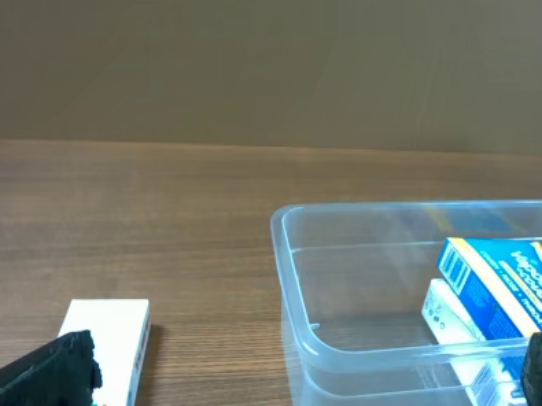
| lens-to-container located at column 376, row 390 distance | 0.21m |
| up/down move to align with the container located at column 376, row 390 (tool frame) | 0.10m down |
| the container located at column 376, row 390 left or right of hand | Right |
